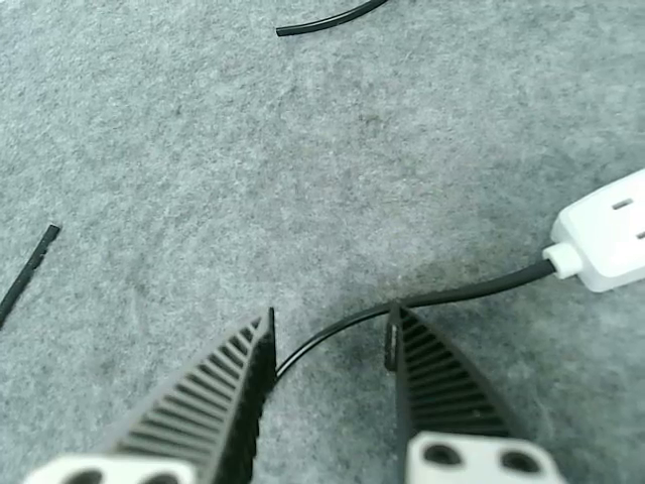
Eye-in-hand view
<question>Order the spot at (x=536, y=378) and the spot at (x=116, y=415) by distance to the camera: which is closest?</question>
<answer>The spot at (x=536, y=378)</answer>
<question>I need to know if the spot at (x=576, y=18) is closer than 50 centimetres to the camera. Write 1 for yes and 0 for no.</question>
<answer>1</answer>
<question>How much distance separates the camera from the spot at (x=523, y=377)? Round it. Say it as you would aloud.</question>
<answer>Fifteen centimetres</answer>
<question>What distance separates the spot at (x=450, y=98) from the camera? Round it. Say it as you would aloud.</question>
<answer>Twenty centimetres</answer>
